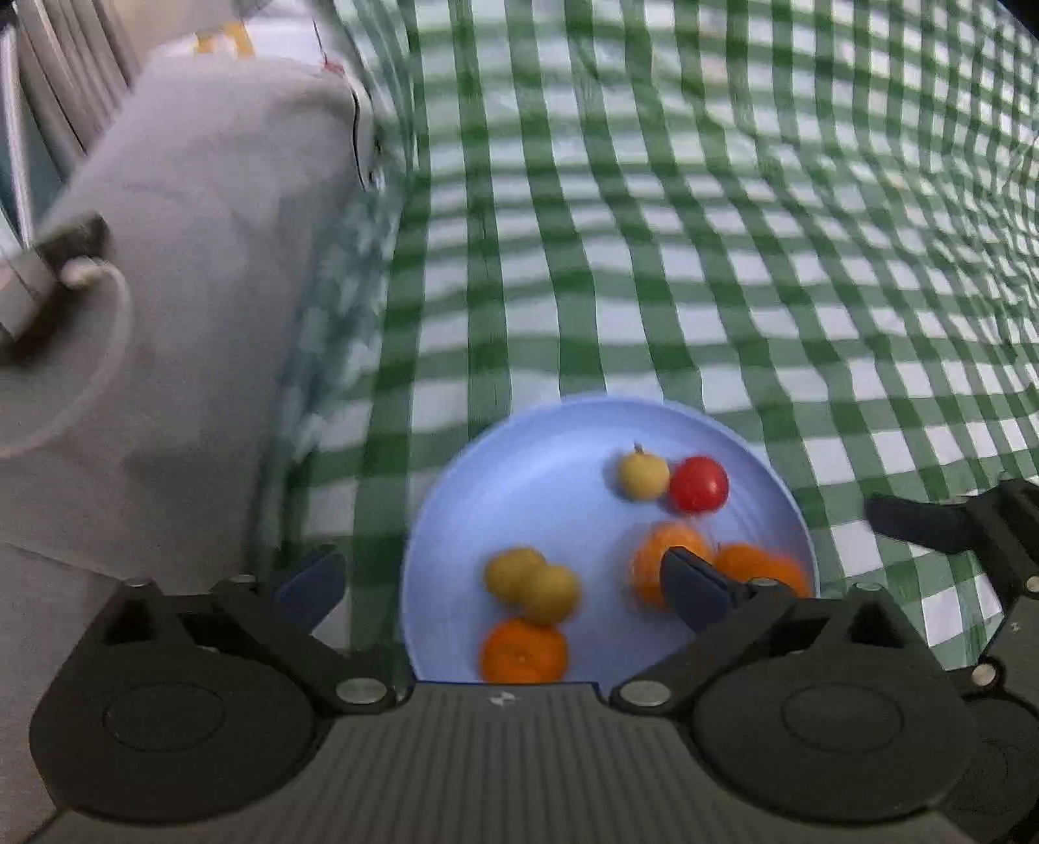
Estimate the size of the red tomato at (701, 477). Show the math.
Physical size ~ 3.0 cm
Edge pixels: (692, 515), (707, 455)
Size in pixels = sqrt((707 - 692)**2 + (515 - 455)**2) = 62 px
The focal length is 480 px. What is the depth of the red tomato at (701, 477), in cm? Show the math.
Depth = focal length * physical size / size in pixels = 480 * 3.0 / 62 = 23.2 cm
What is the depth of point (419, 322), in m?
0.313
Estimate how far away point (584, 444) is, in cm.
25.1
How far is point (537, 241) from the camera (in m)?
0.347
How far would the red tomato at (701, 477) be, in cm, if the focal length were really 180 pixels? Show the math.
Depth = focal length * physical size / size in pixels = 180 * 3.0 / 62 = 8.7 cm
